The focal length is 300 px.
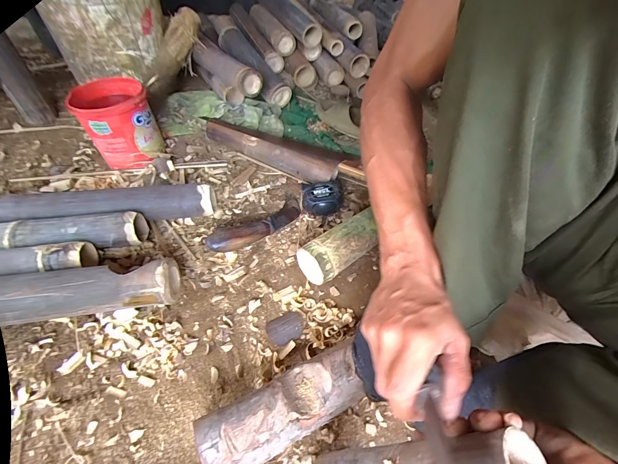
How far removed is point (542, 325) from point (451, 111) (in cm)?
38.5

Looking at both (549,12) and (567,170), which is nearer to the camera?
(549,12)

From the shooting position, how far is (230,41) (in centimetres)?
84.2

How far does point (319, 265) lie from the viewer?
0.47m

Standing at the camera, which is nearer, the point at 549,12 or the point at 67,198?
the point at 549,12

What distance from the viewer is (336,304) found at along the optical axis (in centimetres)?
50.2

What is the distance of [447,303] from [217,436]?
27.9 centimetres

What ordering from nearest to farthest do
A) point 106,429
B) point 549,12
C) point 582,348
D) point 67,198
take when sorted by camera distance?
point 549,12
point 582,348
point 106,429
point 67,198

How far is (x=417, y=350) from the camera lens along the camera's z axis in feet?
0.75

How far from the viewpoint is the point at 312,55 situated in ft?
2.95

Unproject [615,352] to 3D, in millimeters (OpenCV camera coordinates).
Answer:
(306, 120, 297)

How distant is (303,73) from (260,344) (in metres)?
0.79

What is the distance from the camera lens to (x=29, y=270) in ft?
1.41

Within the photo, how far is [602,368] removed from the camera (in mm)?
268

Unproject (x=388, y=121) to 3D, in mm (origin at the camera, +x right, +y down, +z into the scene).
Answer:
(86, -119, 321)

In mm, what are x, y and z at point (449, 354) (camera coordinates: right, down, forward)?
(115, 100, 243)

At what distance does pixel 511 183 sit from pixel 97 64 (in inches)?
35.44

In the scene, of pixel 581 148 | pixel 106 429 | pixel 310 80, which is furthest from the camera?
pixel 310 80

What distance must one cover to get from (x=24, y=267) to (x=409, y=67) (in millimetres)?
571

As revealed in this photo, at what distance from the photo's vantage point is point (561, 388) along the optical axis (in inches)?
10.66

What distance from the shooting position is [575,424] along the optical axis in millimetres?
229

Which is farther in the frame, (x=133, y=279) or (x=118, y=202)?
(x=118, y=202)

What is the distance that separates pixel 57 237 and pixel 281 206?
38.3 cm
